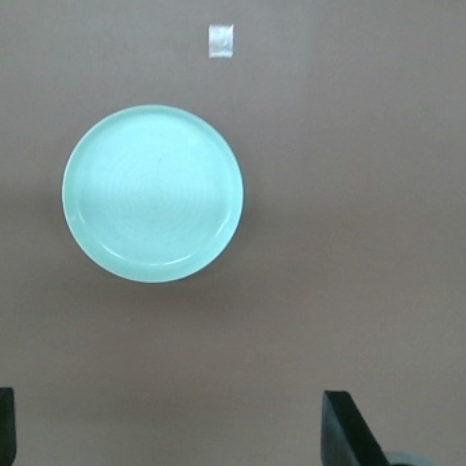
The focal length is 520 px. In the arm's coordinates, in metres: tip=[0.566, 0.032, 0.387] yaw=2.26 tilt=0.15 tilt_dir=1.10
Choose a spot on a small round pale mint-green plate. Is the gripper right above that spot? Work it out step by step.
Small round pale mint-green plate: at (152, 189)
Going straight down, the gripper lands at: (170, 180)
Gap right in the picture: about -0.018 m
Gap up in the picture: about -0.008 m
Picture right, in the arm's axes = (cos(yaw), sin(yaw)) = (cos(2.26), sin(2.26)) = (-0.636, 0.772)
Picture up, in the arm's axes = (-sin(yaw), cos(yaw)) = (-0.772, -0.636)
Move = gap right * picture right + gap up * picture up = -0.018 * (-0.636, 0.772) + (-0.008) * (-0.772, -0.636) = (0.018, -0.009) m
Target = tip + move = (0.566, 0.032) + (0.018, -0.009) = (0.584, 0.023) m
Distance to move = sqrt(0.018^2 + (-0.009)^2) = 0.02012 m
Lined up (within 0.02 m)? 0.02012 >= 0.02, so no
